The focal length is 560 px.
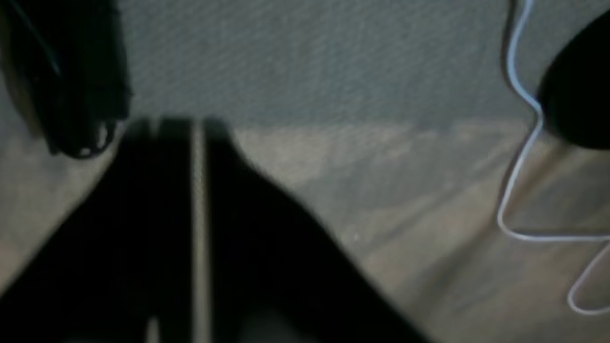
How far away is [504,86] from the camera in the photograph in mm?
758

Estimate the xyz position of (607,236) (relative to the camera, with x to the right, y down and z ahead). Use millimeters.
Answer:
(465, 105, 990)

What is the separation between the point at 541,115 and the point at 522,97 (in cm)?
4.7

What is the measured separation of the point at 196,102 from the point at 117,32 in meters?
0.141

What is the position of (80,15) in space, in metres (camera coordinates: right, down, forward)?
(-0.215, -0.150, 0.515)

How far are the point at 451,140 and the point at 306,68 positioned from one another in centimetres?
23.7

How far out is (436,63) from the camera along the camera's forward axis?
71.4 centimetres

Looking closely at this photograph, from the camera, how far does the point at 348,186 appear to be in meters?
0.816

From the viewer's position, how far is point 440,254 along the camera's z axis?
948 millimetres

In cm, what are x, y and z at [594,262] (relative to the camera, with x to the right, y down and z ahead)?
(46.8, 15.5, 103.5)

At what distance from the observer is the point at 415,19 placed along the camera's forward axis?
2.202ft

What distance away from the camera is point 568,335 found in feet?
3.863

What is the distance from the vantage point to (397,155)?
0.794m

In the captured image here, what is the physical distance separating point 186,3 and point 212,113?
0.473ft

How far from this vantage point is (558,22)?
712mm

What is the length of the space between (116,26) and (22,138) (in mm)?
219

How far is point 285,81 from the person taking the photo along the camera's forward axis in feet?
2.248

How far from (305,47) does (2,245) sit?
1.694 feet
